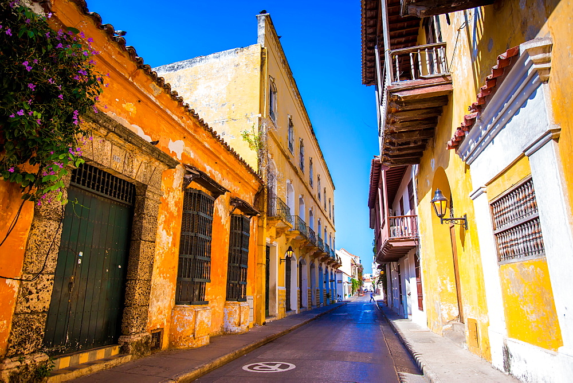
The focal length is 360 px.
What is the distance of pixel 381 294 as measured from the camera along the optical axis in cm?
6312

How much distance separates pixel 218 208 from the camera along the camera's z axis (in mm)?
9133

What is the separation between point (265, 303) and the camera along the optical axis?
13492mm

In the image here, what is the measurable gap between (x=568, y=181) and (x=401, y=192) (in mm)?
13433

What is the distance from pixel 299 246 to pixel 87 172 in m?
14.0

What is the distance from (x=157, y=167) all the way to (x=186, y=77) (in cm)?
960

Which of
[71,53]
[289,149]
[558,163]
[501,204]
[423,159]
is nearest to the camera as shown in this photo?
[558,163]

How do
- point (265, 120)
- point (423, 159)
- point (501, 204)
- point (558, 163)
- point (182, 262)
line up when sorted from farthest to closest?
point (265, 120) > point (423, 159) > point (182, 262) > point (501, 204) > point (558, 163)

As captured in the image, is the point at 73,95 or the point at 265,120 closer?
the point at 73,95

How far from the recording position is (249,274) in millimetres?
11367

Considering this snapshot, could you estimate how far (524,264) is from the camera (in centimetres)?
432

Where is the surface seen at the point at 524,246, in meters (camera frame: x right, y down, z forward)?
(2.91, 0.67, 4.35)

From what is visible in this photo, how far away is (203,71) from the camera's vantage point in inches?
583

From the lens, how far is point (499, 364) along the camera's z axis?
16.1 feet

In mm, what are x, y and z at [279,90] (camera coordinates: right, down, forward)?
(-299, -4556, 16094)

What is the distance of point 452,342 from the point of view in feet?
24.9

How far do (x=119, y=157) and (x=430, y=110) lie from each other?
592 centimetres

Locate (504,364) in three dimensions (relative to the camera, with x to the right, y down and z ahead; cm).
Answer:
(291, 231, 475)

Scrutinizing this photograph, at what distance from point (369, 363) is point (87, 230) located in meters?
5.09

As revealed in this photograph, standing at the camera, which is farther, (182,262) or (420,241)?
(420,241)

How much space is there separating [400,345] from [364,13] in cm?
824

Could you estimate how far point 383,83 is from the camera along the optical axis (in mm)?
8031
